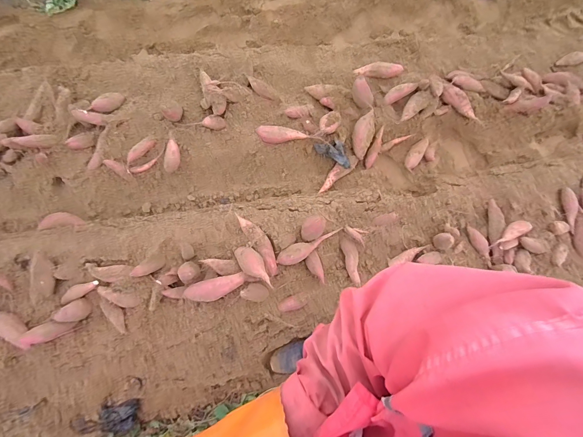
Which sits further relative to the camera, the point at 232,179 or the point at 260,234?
the point at 232,179

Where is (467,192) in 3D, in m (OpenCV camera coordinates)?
(0.761, -0.116, 1.341)

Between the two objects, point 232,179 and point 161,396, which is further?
point 232,179

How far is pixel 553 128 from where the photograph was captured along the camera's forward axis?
5.008ft

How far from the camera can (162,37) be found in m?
1.626

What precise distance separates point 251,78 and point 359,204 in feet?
2.468

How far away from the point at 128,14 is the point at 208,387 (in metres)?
1.870

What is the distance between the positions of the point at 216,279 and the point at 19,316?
0.713 meters

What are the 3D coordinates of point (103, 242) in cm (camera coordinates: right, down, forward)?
(-70.8, 8.9, 119.5)

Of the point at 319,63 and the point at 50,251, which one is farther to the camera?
the point at 319,63

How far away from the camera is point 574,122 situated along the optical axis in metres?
1.526

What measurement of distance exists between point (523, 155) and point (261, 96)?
4.213ft

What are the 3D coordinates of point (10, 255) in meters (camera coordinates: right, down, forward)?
(-1.051, 0.137, 1.191)

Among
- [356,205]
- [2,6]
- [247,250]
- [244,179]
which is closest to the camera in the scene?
[247,250]

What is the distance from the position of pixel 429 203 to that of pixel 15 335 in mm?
1605

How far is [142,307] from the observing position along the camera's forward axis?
3.811 ft

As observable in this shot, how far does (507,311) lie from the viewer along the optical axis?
18.8cm

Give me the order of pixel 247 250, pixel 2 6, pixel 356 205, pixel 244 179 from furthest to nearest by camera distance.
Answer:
pixel 2 6, pixel 244 179, pixel 356 205, pixel 247 250

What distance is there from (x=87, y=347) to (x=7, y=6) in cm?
181.8

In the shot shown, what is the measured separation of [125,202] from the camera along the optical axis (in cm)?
136.5

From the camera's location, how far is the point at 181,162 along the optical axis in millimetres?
1375

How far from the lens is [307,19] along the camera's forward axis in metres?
1.643

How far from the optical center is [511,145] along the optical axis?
148.4cm
